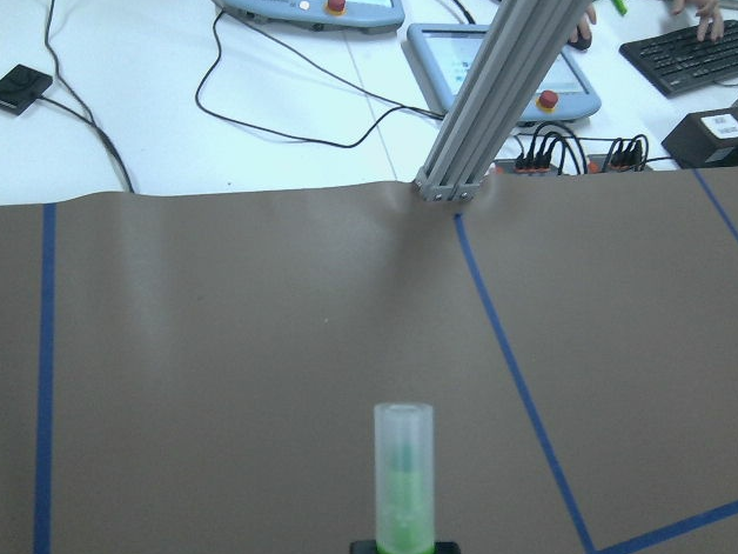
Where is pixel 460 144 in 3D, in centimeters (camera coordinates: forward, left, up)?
(54.1, -9.0, 13.1)

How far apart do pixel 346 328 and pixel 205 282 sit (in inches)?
5.31

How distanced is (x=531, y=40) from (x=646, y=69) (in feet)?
2.500

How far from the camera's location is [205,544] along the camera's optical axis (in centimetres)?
38.6

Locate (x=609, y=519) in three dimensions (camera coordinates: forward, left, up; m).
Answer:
(0.469, -0.207, -0.209)

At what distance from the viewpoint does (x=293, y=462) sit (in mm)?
431

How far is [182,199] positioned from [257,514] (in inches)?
11.89

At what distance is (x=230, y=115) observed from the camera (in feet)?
2.489

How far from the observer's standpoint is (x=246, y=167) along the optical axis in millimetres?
718

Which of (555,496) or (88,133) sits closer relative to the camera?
(555,496)

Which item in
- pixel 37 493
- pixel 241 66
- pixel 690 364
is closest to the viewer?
pixel 37 493

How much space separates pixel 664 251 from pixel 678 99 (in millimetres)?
553

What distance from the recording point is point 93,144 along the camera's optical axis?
677 millimetres

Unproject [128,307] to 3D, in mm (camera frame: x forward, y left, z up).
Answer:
(465, 205, -26)

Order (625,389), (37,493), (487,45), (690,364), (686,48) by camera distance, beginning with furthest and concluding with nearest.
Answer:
(686,48) → (690,364) → (625,389) → (487,45) → (37,493)

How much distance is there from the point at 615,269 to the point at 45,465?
0.587m

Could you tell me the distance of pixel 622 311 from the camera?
0.598 metres

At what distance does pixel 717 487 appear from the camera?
0.511 m

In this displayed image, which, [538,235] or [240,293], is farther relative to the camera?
[538,235]

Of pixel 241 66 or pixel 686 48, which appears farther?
pixel 686 48

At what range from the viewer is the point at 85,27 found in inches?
30.70

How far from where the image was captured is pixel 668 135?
3.122 feet

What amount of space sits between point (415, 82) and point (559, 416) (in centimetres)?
59.6
